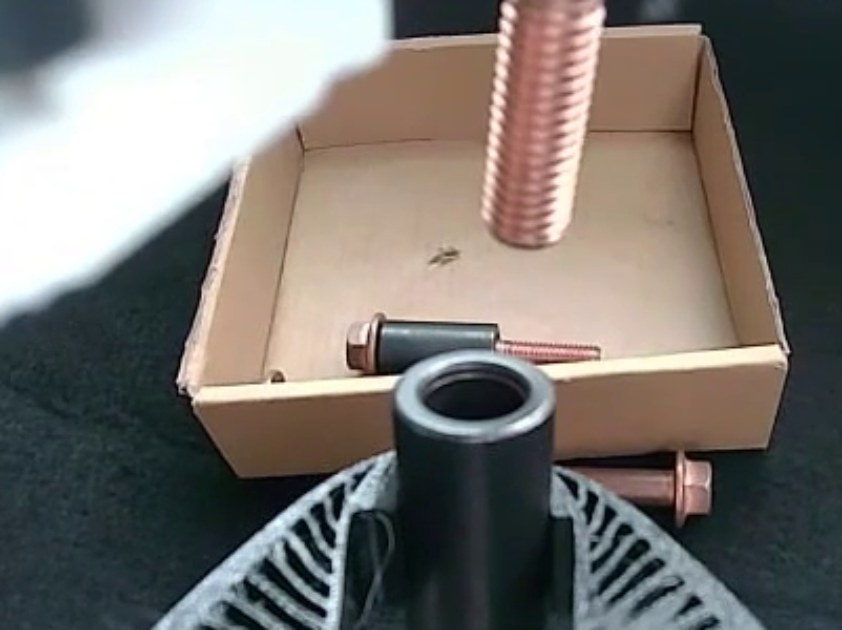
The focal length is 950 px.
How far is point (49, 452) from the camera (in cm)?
28.7
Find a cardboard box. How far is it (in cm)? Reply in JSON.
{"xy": [349, 223], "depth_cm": 33.8}
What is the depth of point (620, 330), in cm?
29.8
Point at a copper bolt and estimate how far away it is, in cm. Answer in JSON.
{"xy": [681, 488], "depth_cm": 24.8}
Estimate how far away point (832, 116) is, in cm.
36.8
